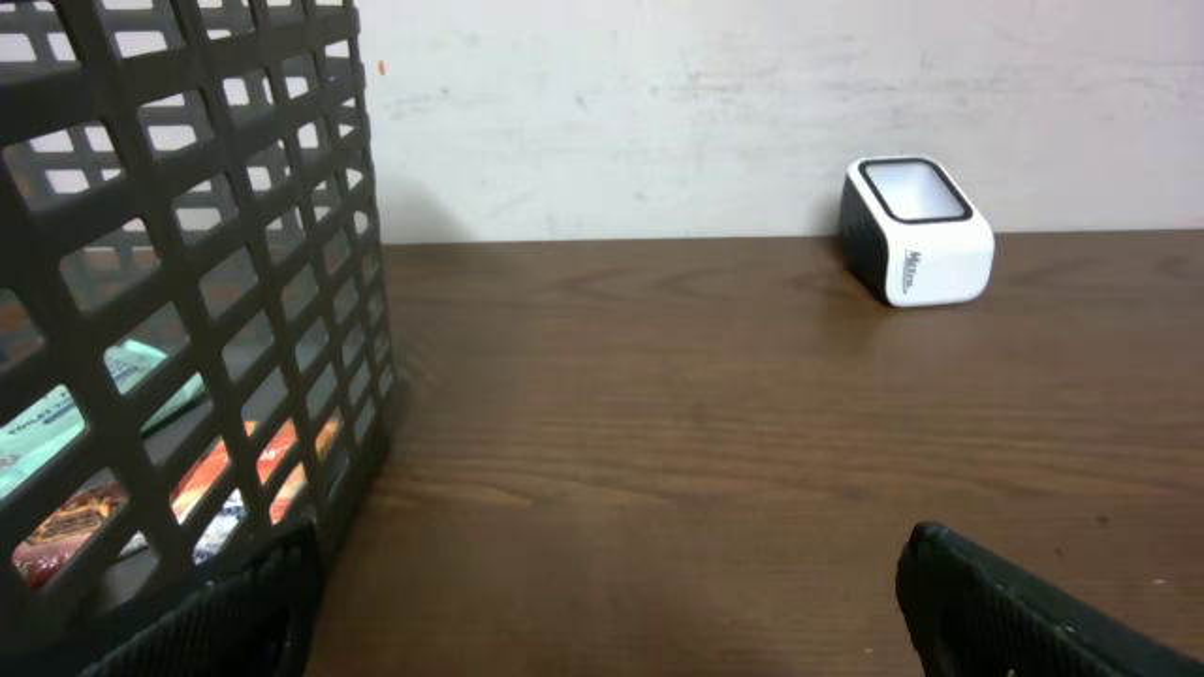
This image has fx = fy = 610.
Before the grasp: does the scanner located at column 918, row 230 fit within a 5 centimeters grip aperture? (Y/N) N
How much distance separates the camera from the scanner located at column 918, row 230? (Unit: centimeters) It's about 46.4 centimeters away.
